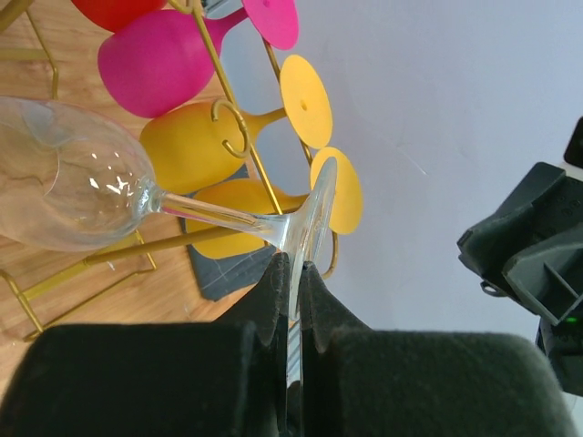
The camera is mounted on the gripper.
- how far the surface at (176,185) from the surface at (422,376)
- That's roughly 34.3 cm.
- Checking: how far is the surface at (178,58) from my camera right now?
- Looks like 29.2 cm.
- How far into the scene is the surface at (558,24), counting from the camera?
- About 51.1 cm.
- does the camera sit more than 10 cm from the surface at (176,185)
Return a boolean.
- true
